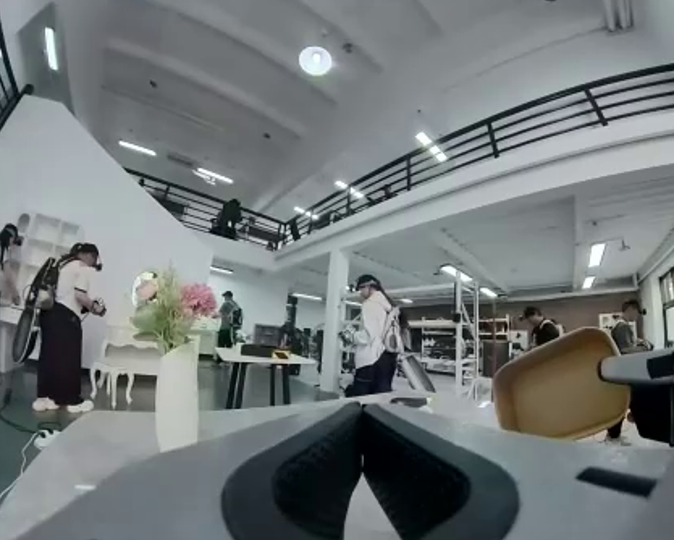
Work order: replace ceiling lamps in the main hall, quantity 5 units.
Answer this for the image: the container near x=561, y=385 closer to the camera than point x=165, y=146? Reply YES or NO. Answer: YES
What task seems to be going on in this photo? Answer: Handling a tan, rounded object with a gripper
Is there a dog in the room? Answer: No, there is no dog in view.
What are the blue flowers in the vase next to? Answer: The flowers in the vase are pink rather than blue, and they are next to green foliage.
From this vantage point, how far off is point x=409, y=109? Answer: 3.75 m
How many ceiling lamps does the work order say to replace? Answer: The work order says to replace 5 units.
